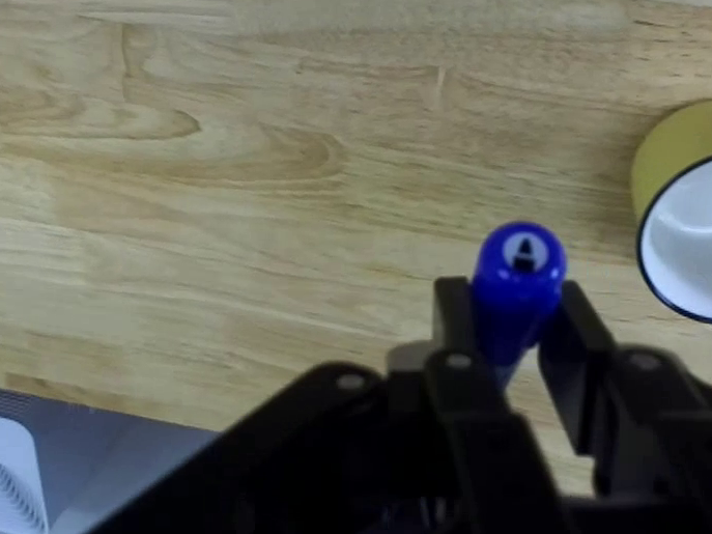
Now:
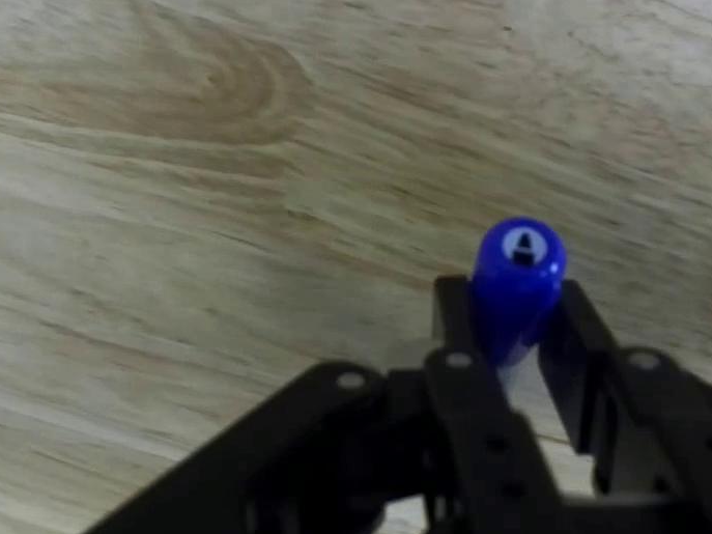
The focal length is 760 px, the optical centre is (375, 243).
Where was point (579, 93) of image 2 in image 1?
[467, 132]
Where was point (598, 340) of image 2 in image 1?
on the gripper
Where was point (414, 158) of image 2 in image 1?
[398, 172]
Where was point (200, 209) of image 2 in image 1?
[308, 208]
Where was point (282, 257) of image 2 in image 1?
[349, 225]
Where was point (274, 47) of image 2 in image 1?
[324, 134]
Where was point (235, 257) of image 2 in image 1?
[329, 228]
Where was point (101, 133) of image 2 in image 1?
[260, 182]
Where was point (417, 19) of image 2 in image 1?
[383, 112]
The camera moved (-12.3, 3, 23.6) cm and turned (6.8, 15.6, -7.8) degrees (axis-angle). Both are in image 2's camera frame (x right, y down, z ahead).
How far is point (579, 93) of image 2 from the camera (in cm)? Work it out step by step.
Same point in image 1: (467, 132)
Lens distortion: small
With the camera's turn undone = (467, 132) rotated by (-6.8, -15.6, 7.8) degrees = (267, 222)
Parallax in x = 267 − 579 = -312 px
Pixels from centre = 267 − 375 = -108 px
Depth = (focal length × move right − pixels from centre × move ahead) / parallax = (760 × (-12.3) − (-108) × 23.6) / (-312) = (-9348 − (-2548.8)) / (-312) = -6799.2 / (-312) = 21.8 cm
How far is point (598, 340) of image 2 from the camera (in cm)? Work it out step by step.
Same point in image 1: it moves with the camera, so can't triangulate
Estimated depth ≈ 13.8 cm
